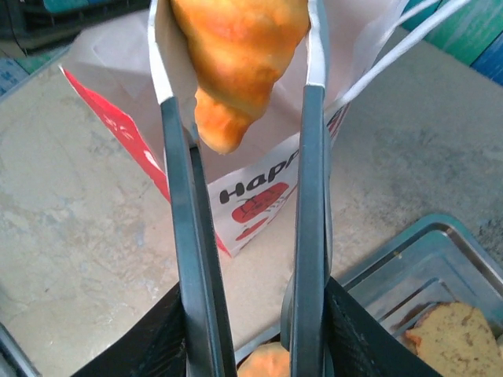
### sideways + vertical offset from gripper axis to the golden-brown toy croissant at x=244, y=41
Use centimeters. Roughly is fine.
1 cm left, then 7 cm up.

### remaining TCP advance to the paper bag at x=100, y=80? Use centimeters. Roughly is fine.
12 cm.

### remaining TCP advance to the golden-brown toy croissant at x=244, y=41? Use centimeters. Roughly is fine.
8 cm.

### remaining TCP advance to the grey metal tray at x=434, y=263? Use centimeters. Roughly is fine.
22 cm.

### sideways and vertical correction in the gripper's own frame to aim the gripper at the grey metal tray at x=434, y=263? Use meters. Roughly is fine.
0.22 m right, then 0.19 m down.

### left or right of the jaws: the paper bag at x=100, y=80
Left.

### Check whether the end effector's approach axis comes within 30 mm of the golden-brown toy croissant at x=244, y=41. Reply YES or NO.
NO.

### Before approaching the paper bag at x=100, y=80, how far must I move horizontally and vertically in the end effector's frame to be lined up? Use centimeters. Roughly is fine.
9 cm left, then 4 cm up.

